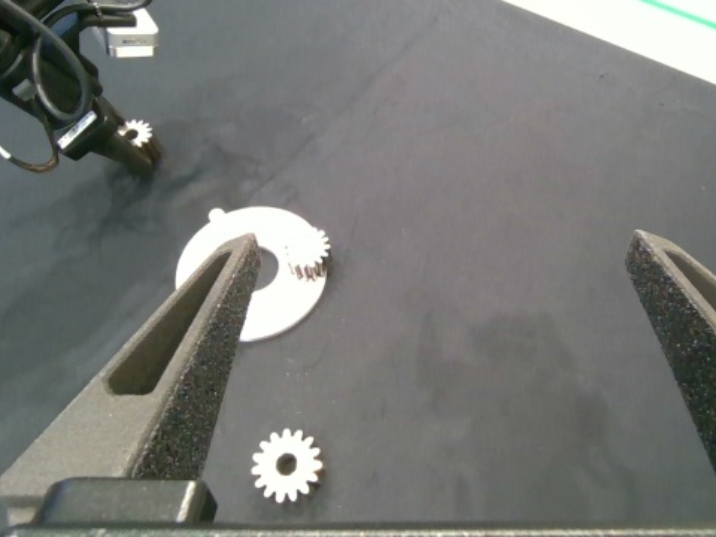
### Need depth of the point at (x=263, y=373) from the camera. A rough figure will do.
17in

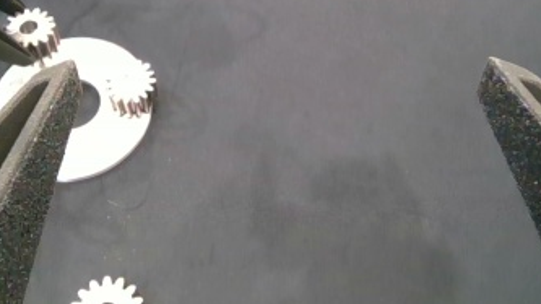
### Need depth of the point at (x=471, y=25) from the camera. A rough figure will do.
21in

